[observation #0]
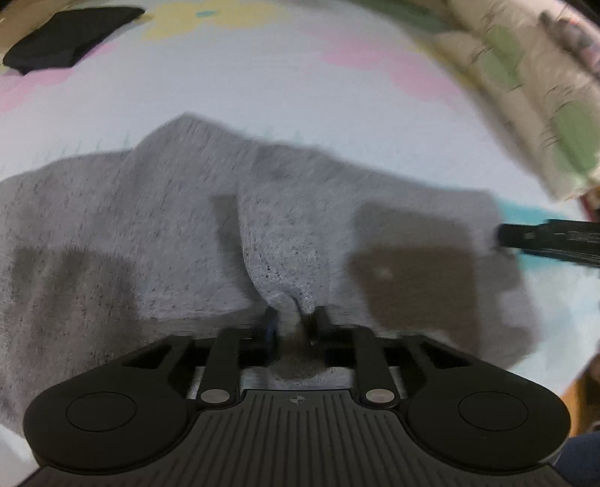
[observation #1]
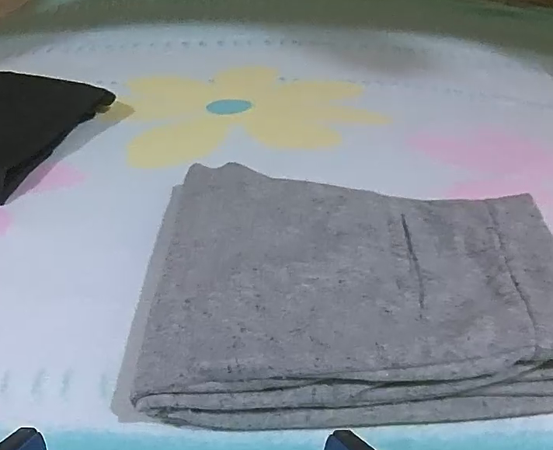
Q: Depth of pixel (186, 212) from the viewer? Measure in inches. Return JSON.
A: {"result_in": 16.3}
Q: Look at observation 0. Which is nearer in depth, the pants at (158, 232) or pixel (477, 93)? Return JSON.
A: {"result": "pants at (158, 232)"}
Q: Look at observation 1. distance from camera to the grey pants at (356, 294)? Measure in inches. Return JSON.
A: {"result_in": 13.1}
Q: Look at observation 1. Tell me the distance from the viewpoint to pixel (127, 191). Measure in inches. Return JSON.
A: {"result_in": 19.4}
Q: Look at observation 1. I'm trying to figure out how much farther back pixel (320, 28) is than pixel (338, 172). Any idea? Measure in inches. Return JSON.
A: {"result_in": 14.3}
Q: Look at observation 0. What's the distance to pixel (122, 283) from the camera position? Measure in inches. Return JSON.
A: {"result_in": 6.2}
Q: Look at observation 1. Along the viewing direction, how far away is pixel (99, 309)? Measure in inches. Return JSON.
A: {"result_in": 14.6}
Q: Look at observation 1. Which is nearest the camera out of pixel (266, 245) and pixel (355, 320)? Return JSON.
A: {"result": "pixel (355, 320)"}
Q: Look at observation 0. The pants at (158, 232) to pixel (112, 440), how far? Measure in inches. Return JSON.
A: {"result_in": 6.1}
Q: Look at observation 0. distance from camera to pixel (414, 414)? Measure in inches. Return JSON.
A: {"result_in": 2.2}
